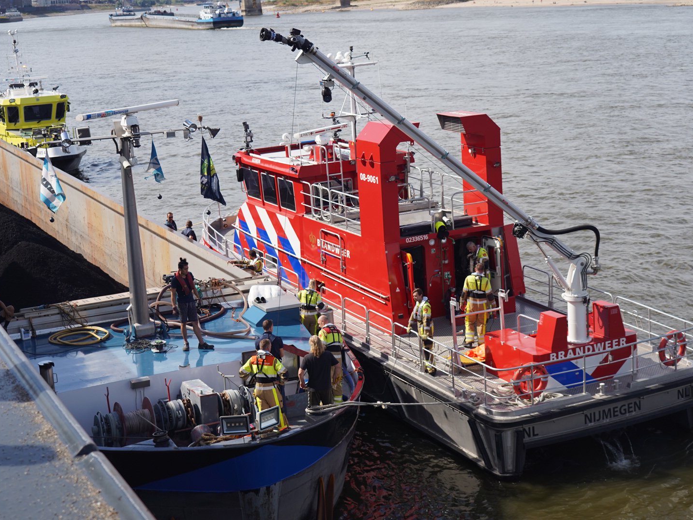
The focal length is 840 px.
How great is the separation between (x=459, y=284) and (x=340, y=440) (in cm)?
452

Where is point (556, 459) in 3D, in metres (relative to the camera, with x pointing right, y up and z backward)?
(3.07, -2.92, -12.23)

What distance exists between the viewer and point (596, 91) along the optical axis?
41710 mm

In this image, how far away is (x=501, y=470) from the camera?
11379 mm

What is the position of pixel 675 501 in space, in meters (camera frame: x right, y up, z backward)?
(4.50, -3.30, -11.41)

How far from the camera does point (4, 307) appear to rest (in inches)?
506

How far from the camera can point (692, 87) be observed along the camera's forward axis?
40.8 m

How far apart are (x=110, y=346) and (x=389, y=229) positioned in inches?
183

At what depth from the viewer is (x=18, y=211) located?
30898 millimetres

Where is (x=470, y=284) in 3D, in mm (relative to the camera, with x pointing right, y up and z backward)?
(1920, -384, -12942)

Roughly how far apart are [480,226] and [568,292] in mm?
2899

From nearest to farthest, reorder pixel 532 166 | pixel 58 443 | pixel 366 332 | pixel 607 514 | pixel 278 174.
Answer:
1. pixel 58 443
2. pixel 607 514
3. pixel 366 332
4. pixel 278 174
5. pixel 532 166

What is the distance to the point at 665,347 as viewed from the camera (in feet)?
38.2

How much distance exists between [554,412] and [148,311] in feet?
20.6

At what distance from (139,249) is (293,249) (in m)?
4.50

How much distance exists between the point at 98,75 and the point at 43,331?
55.9 meters

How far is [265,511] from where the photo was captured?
9.69 m

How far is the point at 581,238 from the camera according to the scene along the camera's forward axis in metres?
23.0

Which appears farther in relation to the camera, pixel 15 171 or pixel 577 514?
pixel 15 171

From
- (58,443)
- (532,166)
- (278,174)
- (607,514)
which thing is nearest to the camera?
(58,443)

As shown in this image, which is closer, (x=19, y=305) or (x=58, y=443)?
(x=58, y=443)

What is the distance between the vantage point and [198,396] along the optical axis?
10.4 metres

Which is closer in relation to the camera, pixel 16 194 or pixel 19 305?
pixel 19 305
